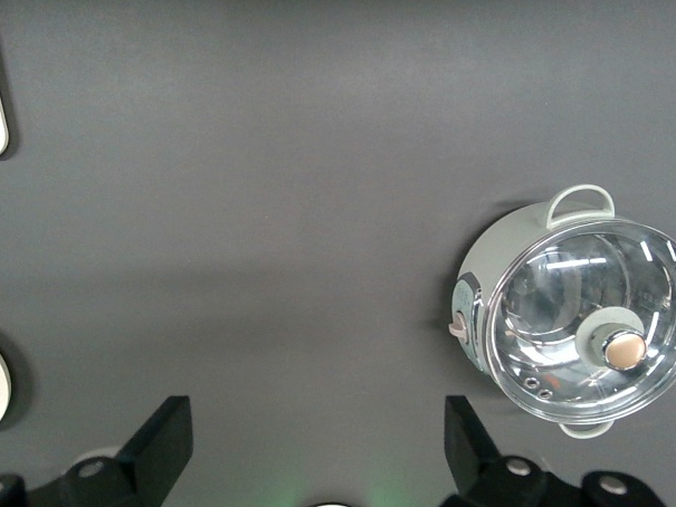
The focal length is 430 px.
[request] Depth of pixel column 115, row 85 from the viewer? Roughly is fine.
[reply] about 0.53 m
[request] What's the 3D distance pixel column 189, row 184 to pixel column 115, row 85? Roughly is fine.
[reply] about 0.15 m
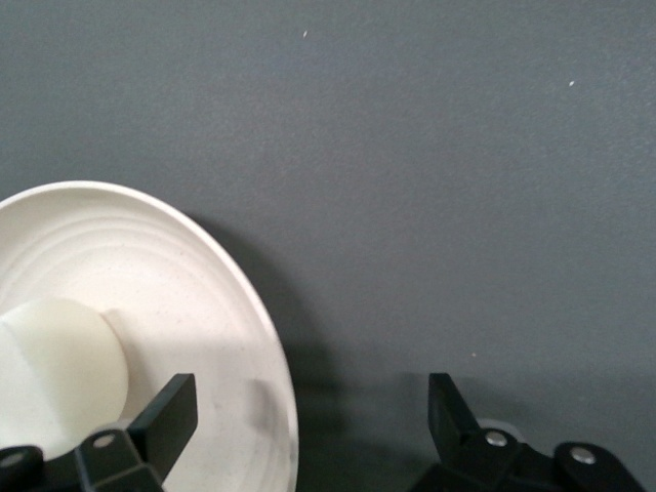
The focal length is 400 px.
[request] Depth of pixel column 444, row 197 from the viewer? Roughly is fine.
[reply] about 0.16 m
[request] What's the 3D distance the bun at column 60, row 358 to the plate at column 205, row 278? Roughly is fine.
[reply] about 0.06 m
